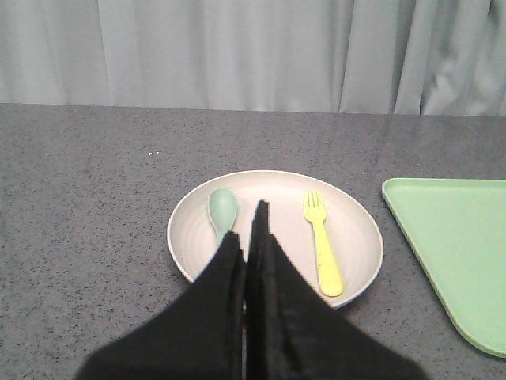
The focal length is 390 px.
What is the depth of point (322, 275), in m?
0.378
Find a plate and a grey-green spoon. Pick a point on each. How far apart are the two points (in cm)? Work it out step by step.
Plate: pixel (353, 233), depth: about 43.5 cm
Grey-green spoon: pixel (222, 201), depth: about 45.6 cm
Gap across the image: about 15.3 cm
Depth gap = 45.6 - 43.5 = 2.1 cm
Distance = sqrt(gap across the image^2 + depth gap^2) = sqrt(15.3^2 + 2.1^2) = 15.4 cm
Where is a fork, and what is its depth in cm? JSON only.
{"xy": [315, 213], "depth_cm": 46.1}
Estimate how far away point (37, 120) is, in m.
0.673
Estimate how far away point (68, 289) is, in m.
0.367
